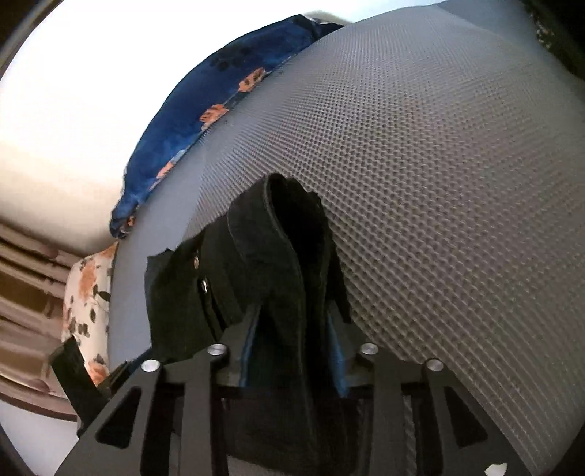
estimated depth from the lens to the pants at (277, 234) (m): 0.12
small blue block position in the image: not in view
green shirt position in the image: not found
